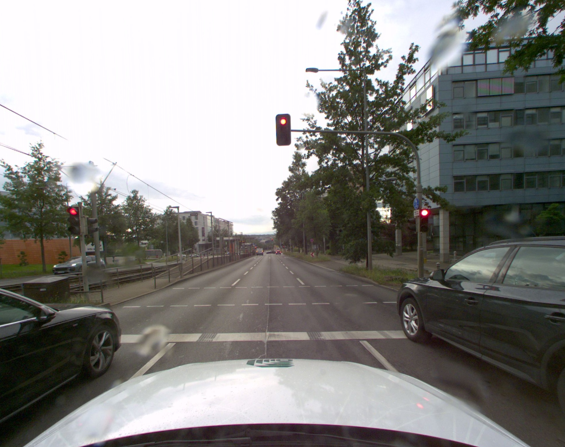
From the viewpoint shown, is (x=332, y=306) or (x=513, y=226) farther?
(x=513, y=226)

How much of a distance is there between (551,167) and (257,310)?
131 ft

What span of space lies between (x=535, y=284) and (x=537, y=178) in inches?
1553

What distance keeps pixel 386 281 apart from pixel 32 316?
1261cm

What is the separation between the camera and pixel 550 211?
2927 centimetres

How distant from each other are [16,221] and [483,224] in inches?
2031

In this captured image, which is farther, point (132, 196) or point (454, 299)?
point (132, 196)

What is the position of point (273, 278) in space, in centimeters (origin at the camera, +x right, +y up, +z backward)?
(-55, -316, -1618)

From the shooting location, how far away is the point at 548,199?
3283 cm

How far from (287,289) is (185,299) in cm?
400

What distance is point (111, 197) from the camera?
147ft

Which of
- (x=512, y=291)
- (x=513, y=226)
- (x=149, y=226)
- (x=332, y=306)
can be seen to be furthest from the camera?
(x=149, y=226)

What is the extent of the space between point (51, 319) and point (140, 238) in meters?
53.5

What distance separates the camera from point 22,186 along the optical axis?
95.3ft

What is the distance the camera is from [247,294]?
32.8ft

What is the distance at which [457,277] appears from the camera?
13.2 feet

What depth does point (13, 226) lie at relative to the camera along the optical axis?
88.4ft

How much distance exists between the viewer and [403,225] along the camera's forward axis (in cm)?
1622

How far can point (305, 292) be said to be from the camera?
10.3 metres

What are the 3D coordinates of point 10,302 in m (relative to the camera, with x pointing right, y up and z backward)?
(-2.56, -0.73, -2.44)

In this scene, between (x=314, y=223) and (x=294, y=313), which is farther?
(x=314, y=223)

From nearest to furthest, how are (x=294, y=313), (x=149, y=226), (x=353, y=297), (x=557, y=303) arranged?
1. (x=557, y=303)
2. (x=294, y=313)
3. (x=353, y=297)
4. (x=149, y=226)

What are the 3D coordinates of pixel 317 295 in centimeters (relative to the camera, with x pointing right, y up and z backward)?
(117, -247, -963)
